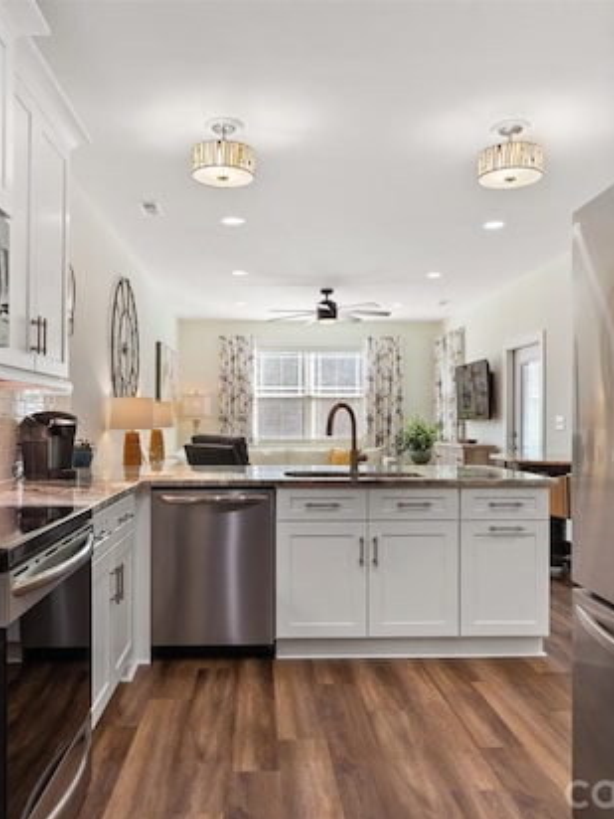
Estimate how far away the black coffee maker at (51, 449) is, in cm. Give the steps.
Opposite edges: (49, 410), (49, 479)
Physical size: about 32.8 cm
Apparent size = 479 - 410 = 69 px
Focal length: about 690 px
Distance = focal length * physical size / apparent size = 690 * 32.8 / 69 = 328.0 cm
